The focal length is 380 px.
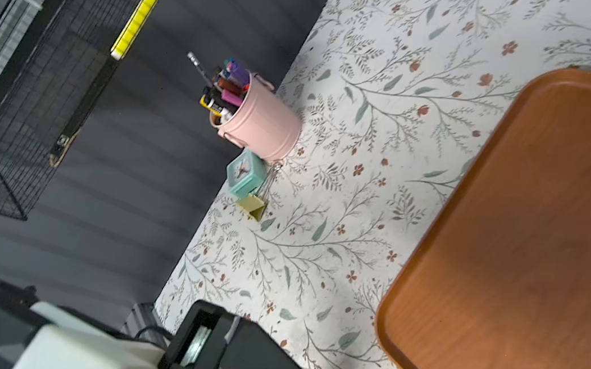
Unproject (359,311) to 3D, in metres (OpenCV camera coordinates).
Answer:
(0.071, 0.132, 0.415)

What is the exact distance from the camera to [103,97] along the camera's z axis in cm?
63.4

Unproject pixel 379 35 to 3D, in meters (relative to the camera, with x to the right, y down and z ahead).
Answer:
(0.128, -0.210, 0.588)

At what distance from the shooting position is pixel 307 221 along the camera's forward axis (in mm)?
531

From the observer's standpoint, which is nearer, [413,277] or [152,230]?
[413,277]

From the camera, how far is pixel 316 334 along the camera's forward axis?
0.441 meters

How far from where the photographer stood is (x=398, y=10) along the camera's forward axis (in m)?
0.580

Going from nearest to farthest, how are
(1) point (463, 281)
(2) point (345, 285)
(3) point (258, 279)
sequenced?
(1) point (463, 281) → (2) point (345, 285) → (3) point (258, 279)

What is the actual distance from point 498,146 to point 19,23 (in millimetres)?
617

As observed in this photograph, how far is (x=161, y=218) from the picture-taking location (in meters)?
0.740

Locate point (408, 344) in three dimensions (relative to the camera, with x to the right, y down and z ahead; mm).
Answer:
(109, 145, 358)

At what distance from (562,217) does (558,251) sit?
2.8 cm

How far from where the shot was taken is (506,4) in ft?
1.466

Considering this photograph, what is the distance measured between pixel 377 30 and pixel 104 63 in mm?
385

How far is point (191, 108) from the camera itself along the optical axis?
28.08 inches

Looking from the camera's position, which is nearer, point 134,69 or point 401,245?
point 401,245

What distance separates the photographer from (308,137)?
0.606 m

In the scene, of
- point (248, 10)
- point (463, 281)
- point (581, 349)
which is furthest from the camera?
point (248, 10)

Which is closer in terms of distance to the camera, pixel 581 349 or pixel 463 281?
pixel 581 349

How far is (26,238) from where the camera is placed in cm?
63.0

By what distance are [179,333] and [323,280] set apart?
32.5 centimetres

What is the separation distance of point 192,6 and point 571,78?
1.852 feet

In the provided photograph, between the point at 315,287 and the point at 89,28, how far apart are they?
475 millimetres
